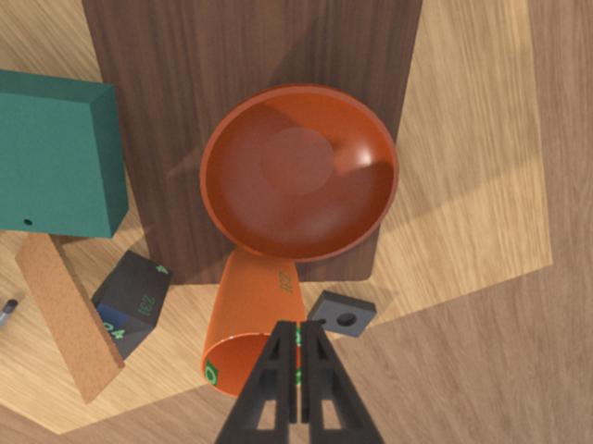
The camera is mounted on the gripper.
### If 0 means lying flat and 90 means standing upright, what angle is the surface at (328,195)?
~24°

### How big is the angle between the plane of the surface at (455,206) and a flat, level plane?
~0°

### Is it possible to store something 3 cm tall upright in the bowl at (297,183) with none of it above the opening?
yes

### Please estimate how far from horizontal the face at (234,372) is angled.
~88°

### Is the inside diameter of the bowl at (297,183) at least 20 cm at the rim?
no

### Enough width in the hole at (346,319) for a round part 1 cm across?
yes

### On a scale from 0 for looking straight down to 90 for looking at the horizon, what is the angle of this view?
~35°

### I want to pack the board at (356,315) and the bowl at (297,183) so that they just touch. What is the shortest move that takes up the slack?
~8 cm

